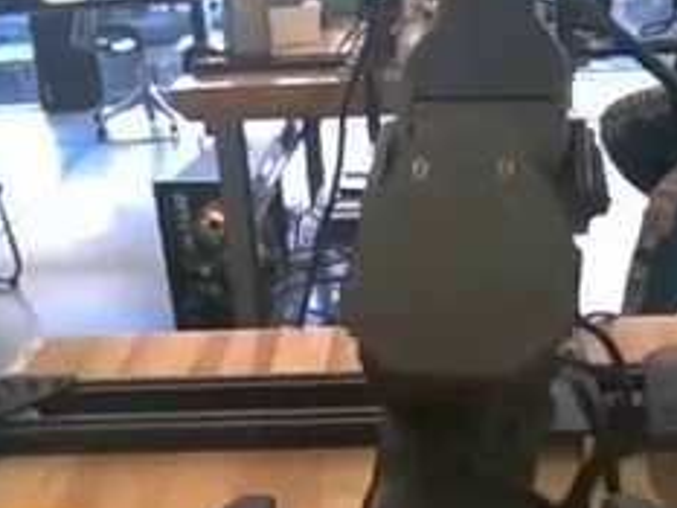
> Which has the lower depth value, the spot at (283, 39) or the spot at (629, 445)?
spot at (629, 445)
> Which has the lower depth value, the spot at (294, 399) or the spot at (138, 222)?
spot at (294, 399)
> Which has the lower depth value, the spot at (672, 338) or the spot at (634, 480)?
spot at (634, 480)
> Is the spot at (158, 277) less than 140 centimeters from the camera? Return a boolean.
false
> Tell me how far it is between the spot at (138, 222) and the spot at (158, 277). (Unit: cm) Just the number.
62.8
